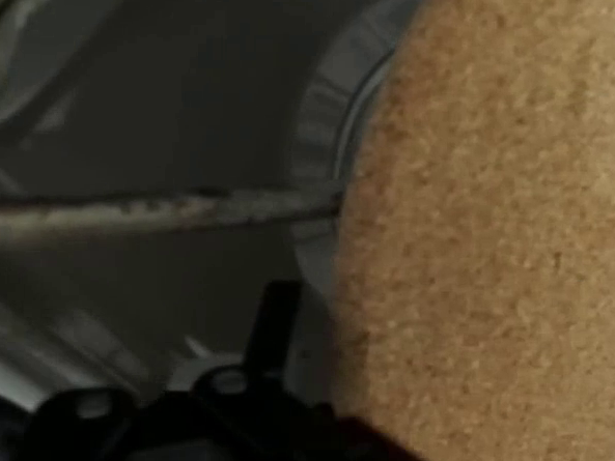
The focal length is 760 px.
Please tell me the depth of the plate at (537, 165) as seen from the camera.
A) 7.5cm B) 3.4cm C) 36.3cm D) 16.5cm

D

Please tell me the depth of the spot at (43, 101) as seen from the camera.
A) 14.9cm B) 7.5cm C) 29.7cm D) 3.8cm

A

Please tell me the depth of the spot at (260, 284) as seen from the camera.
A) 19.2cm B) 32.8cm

A

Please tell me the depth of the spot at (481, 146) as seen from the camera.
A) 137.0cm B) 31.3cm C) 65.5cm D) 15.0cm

D

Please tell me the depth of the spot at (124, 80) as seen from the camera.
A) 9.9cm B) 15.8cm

B

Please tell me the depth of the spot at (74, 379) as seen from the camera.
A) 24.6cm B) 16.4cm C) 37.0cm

B

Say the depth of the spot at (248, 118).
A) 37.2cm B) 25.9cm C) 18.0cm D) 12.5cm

C

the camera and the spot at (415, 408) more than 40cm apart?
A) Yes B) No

B

